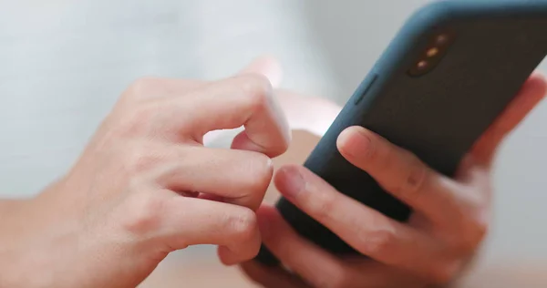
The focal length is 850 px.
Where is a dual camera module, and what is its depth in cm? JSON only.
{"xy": [431, 55], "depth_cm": 33.8}
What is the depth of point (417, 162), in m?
0.397
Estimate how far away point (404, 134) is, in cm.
38.4
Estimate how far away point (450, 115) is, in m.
0.388
